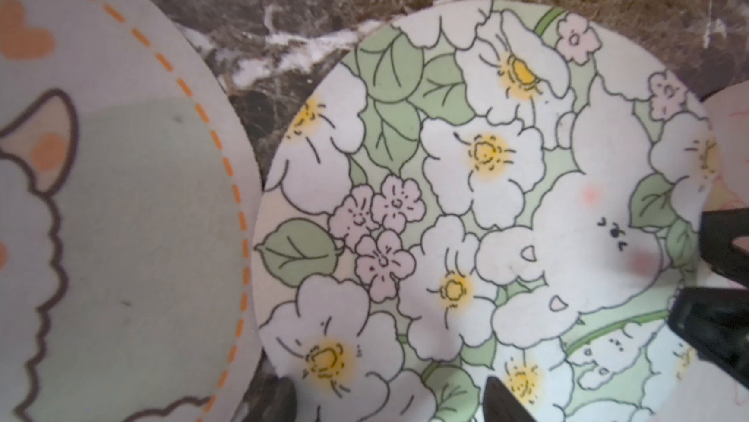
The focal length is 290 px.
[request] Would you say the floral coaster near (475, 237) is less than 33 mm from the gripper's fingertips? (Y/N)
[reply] N.
